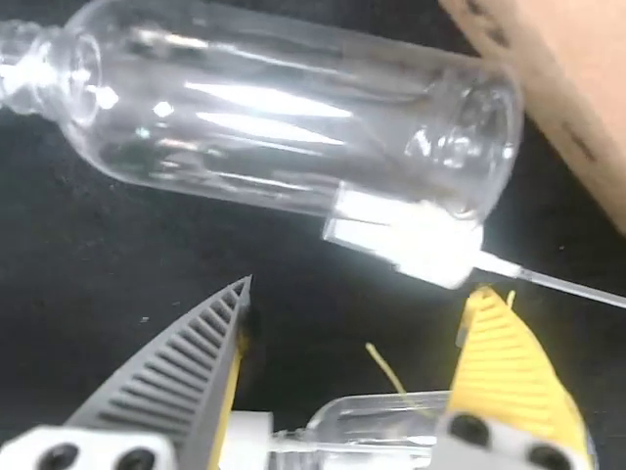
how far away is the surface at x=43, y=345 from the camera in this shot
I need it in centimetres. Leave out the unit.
17.9
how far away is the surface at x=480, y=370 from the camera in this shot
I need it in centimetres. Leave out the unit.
11.6
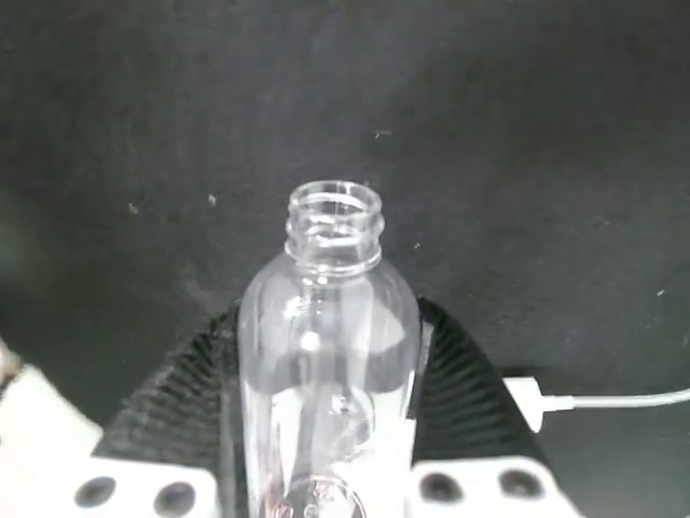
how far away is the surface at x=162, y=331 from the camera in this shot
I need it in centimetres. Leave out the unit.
21.2
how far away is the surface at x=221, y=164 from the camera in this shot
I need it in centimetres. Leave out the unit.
16.9
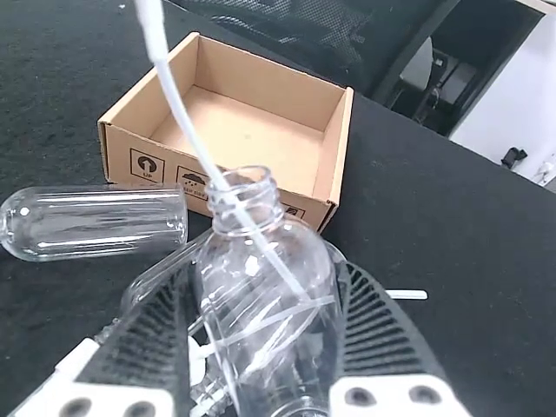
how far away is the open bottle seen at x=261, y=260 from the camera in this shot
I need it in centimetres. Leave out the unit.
11.6
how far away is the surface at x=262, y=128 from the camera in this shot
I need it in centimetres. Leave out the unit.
36.9
